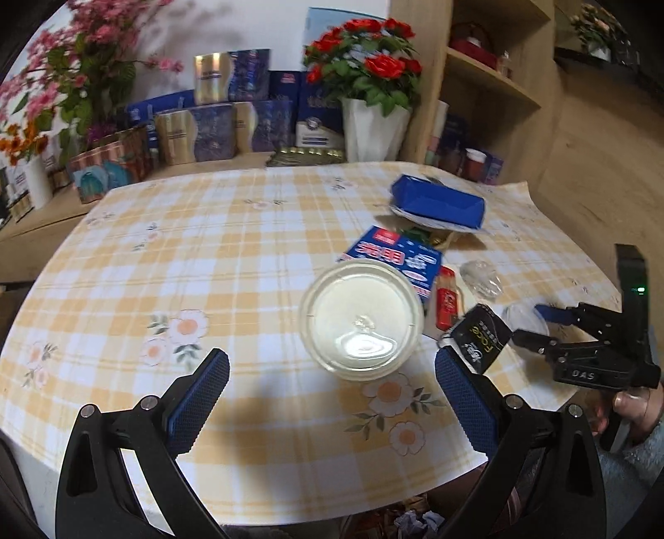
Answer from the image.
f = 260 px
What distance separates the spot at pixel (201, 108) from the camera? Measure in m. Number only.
0.511

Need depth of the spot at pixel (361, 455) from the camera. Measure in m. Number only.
0.135

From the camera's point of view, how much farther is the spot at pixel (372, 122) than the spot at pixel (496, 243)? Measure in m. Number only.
0.139

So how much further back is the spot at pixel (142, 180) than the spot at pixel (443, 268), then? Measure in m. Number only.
0.253

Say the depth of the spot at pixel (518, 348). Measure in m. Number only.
0.207

